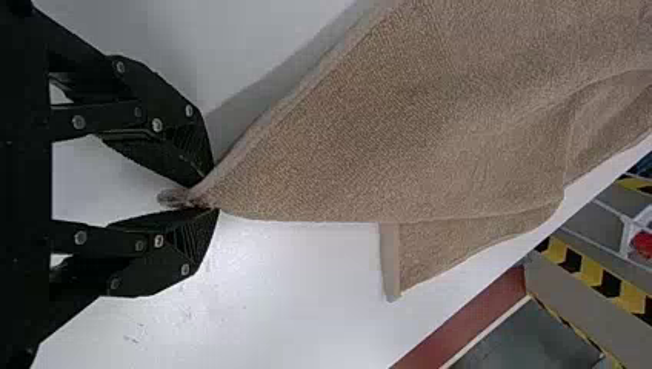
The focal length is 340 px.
does pixel 552,59 exceed 50 cm in distance from the camera
True or false?

False

What's the camera depth reading for pixel 555,339?

339 cm

Checking: how far is pixel 562,335 from my camera right now?

344 cm

